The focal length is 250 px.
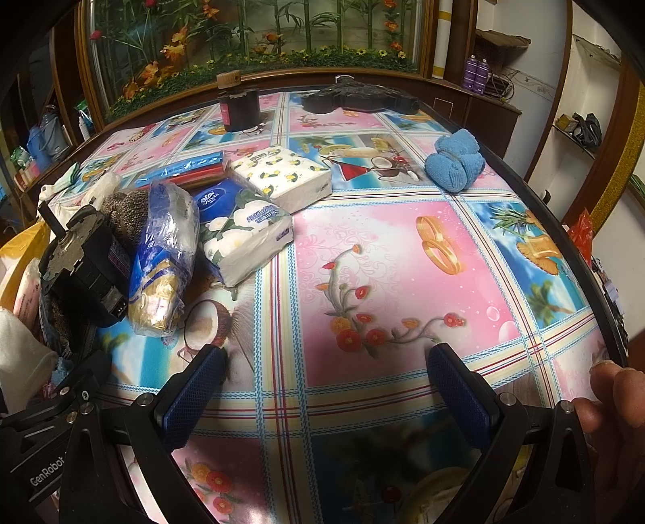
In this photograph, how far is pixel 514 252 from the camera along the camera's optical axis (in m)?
0.15

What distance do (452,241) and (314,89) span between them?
0.49m

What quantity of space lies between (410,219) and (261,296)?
4.49 inches

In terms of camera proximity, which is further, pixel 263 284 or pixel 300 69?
pixel 300 69

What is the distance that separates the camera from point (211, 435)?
0.281 ft

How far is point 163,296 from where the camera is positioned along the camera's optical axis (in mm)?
95

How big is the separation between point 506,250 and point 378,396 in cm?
14.3

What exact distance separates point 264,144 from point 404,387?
0.881 feet

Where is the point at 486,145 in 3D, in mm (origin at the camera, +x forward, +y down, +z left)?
(1026, -732, -891)

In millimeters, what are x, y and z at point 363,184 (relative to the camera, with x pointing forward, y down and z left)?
(193, -76, -30)

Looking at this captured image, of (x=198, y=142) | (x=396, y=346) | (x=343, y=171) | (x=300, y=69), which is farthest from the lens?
(x=300, y=69)

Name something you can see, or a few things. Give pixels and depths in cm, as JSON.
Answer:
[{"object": "blue towel roll", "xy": [456, 161], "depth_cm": 16.7}, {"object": "lemon napkin pack", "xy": [286, 173], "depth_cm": 15.8}, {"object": "dark jar", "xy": [240, 107], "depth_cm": 25.6}, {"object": "floral tissue pack", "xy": [246, 234], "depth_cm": 12.4}]

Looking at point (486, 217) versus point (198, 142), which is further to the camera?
point (198, 142)

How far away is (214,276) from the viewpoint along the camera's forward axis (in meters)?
0.14

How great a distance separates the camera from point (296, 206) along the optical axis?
0.538 feet

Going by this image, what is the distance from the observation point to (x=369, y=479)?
3.00 inches

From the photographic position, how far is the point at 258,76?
802mm

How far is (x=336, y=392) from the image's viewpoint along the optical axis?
0.329ft
